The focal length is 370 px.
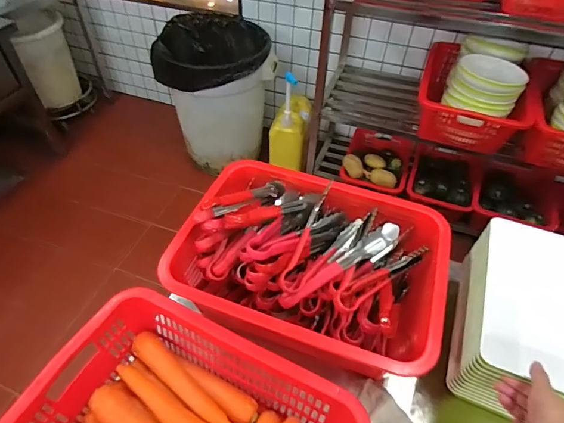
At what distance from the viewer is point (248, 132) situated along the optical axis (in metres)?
1.92

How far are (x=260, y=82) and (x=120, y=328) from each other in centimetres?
140.3

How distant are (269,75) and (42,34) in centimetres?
125.1

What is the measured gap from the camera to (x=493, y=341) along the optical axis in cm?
60.1

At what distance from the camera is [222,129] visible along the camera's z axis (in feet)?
6.23

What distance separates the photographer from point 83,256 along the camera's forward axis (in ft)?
6.67

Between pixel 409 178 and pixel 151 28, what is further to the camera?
pixel 151 28

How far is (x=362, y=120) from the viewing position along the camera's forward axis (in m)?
2.03

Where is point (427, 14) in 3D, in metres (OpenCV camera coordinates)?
(0.598, -0.811, 1.537)

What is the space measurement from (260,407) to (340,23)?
1.64 metres

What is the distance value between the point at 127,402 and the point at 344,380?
0.37m

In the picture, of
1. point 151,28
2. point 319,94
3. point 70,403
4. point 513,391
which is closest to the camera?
point 513,391

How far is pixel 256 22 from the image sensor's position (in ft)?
6.14

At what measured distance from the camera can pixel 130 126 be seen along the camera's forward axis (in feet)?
7.43

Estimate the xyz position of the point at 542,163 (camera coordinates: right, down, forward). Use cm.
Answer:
(94.9, -17.5, 136.7)

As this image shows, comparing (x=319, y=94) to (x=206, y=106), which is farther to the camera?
(x=206, y=106)

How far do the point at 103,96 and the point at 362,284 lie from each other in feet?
7.50

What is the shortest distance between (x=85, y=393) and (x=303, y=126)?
150.1cm

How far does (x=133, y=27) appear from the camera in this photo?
2.17 m

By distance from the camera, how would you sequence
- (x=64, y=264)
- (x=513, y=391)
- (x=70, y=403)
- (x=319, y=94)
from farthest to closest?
(x=64, y=264) > (x=319, y=94) > (x=70, y=403) > (x=513, y=391)

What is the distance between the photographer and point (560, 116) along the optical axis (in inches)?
52.12

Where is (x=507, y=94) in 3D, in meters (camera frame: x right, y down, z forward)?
(0.792, -0.412, 1.322)

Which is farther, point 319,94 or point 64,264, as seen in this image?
point 64,264
